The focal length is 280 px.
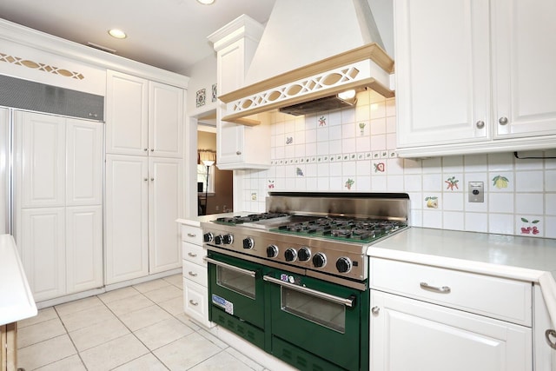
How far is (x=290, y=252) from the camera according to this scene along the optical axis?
144 cm

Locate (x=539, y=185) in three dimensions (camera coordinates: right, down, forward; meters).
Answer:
(1.26, 0.00, 1.34)

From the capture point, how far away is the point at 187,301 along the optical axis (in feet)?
7.42

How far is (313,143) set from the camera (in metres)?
2.19

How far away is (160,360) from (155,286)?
1.42 metres

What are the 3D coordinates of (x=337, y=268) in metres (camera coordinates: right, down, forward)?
(0.27, 0.37, 1.27)

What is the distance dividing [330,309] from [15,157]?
282cm

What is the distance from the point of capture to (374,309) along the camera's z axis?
123cm

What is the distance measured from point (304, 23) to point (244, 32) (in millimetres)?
703

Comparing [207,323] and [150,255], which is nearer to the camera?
[207,323]

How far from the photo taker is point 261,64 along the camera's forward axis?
73.4 inches

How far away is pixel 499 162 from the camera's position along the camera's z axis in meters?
1.44

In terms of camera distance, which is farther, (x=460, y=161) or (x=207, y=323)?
(x=207, y=323)

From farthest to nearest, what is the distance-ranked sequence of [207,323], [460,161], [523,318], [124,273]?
[124,273], [207,323], [460,161], [523,318]

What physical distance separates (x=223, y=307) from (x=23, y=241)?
1941 millimetres

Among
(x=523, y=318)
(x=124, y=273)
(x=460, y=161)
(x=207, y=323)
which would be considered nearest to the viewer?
(x=523, y=318)

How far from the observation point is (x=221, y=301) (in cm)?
193

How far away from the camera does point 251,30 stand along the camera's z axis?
2.23 metres

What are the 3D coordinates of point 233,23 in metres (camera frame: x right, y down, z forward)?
(-0.36, -1.29, 2.22)

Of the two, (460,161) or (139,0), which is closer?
(460,161)

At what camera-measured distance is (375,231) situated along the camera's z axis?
1.41 metres

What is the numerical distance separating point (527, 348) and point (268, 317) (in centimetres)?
115
